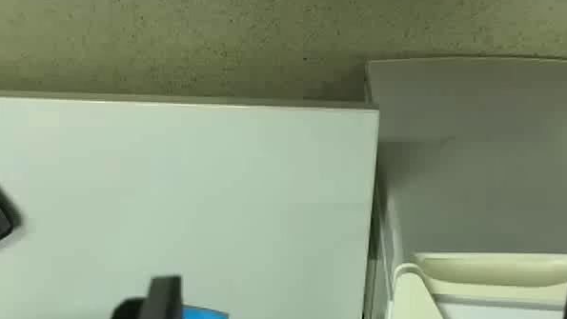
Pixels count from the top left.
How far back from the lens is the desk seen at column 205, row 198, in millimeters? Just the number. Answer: 860
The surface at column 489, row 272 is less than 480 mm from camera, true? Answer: No.
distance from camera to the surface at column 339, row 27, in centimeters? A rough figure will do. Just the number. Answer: 155
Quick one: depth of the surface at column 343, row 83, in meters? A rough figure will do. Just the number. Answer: 1.59
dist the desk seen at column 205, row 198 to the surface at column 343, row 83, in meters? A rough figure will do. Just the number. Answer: 0.80
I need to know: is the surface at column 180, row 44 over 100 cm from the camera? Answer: Yes.
